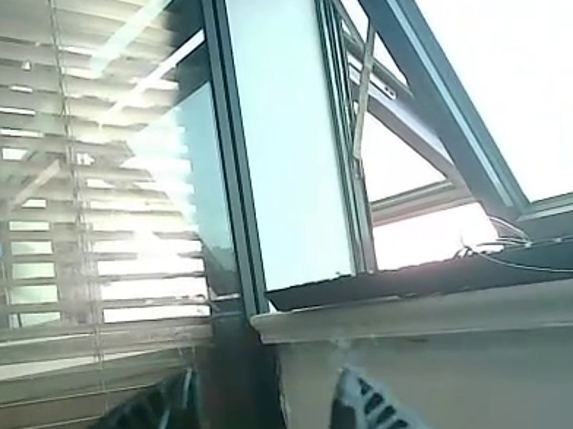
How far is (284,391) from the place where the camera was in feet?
2.094

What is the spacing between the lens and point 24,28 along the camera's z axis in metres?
0.614

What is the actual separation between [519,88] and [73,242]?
54.2 centimetres

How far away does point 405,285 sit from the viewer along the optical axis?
471 mm

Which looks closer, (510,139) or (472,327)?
(472,327)

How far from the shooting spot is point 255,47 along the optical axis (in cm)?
72.6

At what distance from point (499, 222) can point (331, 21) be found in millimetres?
339

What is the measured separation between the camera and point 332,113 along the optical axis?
0.770 m

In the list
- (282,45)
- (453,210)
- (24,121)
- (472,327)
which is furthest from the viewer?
(453,210)

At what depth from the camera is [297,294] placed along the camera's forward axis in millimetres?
550

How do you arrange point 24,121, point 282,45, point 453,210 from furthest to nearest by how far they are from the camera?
point 453,210, point 282,45, point 24,121

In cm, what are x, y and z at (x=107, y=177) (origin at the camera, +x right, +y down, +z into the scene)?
(-17.2, -3.6, 62.7)

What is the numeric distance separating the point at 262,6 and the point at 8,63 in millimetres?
283

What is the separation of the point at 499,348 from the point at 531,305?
6.1cm

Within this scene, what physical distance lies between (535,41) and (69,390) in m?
0.618

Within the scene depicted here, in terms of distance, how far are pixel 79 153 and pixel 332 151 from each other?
28.5 cm

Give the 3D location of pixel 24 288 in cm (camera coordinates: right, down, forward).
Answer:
(-22.9, 6.4, 56.2)

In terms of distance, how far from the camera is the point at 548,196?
2.755 feet

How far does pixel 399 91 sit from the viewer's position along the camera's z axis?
961 millimetres

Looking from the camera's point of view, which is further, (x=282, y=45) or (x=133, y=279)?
(x=282, y=45)

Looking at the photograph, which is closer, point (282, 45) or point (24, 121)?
point (24, 121)

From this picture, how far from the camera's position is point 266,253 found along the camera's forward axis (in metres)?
0.672

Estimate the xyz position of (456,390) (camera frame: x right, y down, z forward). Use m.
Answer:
(0.125, 0.129, 0.484)
